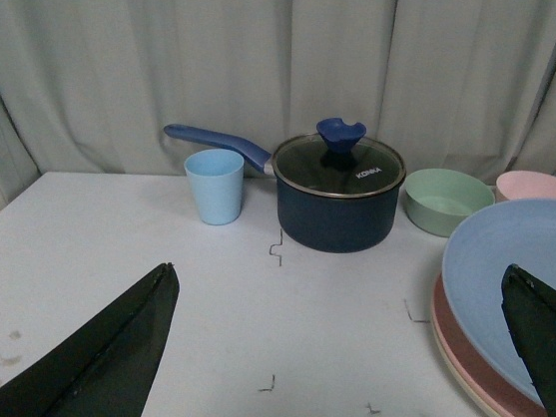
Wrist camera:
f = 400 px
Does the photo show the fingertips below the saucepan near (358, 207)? Yes.
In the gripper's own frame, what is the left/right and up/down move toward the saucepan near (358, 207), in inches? In the end effector's frame, pointing the fingers straight at the saucepan near (358, 207) calls for a shift of 2.5 in to the right and 7.2 in down.
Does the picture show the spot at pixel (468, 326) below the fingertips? Yes.
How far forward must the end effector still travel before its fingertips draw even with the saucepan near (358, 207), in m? To be level with the saucepan near (358, 207), the gripper must still advance 0.305 m.
